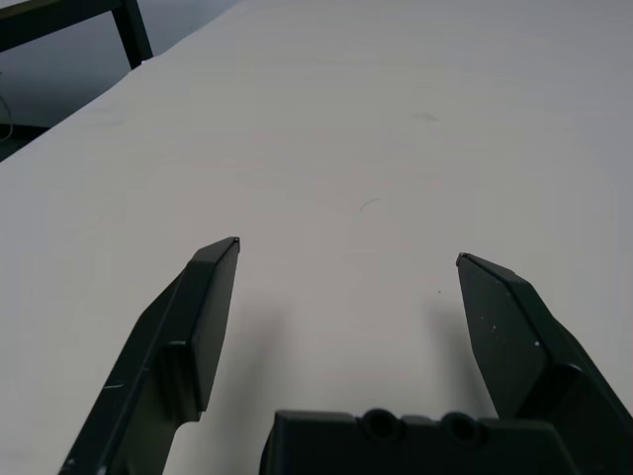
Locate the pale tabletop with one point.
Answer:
(396, 129)

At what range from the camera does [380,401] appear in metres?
0.139

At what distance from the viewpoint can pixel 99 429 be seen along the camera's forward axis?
61mm

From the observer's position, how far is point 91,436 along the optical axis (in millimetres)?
60
